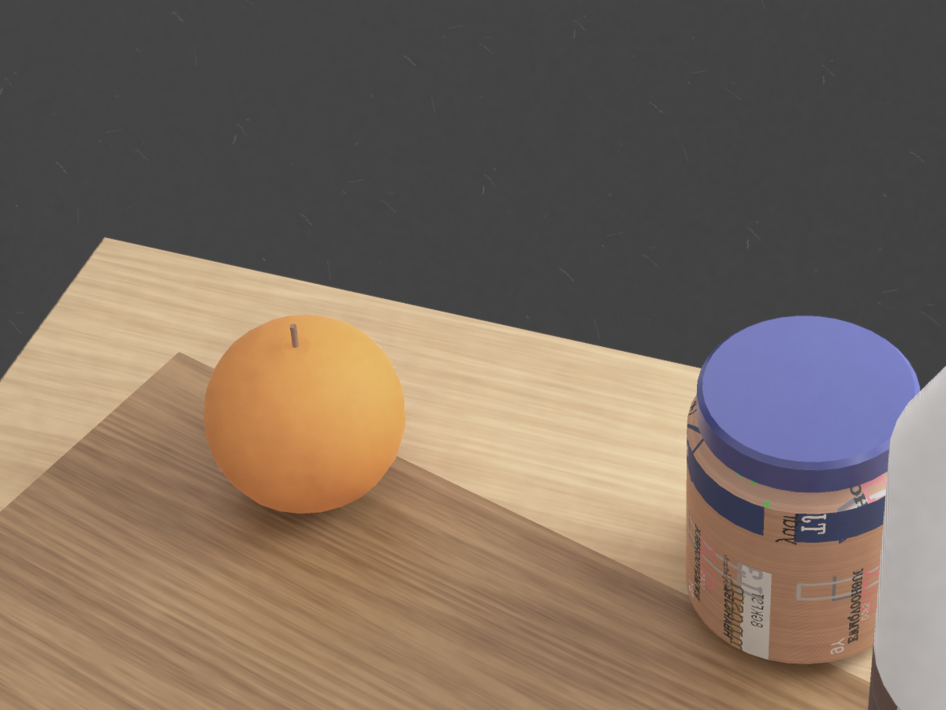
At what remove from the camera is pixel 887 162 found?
8.433 ft

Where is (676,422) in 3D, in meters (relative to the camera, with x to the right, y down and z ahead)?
(0.083, 0.027, 1.054)

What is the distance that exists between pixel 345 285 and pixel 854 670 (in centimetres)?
155.6

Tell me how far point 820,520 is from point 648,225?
5.358 ft

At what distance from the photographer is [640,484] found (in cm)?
102.9

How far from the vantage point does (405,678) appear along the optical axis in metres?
0.962

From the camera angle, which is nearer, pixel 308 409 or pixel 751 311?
pixel 308 409

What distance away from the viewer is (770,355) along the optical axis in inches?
36.45

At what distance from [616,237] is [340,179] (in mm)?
291

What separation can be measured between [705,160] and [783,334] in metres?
1.669

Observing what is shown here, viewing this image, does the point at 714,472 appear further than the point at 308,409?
No

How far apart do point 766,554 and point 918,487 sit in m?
0.227

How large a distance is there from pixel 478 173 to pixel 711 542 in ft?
5.507

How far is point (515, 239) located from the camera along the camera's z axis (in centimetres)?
251.5

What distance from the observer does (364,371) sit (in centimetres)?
99.1

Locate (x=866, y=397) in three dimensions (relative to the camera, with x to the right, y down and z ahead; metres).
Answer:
(0.138, 0.015, 0.908)

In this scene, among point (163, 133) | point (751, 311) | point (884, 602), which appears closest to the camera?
point (884, 602)

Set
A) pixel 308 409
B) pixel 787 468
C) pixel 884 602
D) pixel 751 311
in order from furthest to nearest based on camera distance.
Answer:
pixel 751 311, pixel 308 409, pixel 787 468, pixel 884 602

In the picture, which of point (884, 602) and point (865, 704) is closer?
point (884, 602)

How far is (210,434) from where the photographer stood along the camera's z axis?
100.0 centimetres

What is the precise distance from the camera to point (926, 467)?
68.9 centimetres

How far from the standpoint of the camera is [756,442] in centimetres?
89.4

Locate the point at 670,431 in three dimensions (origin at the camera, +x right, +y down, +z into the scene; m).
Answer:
(0.080, 0.031, 1.050)
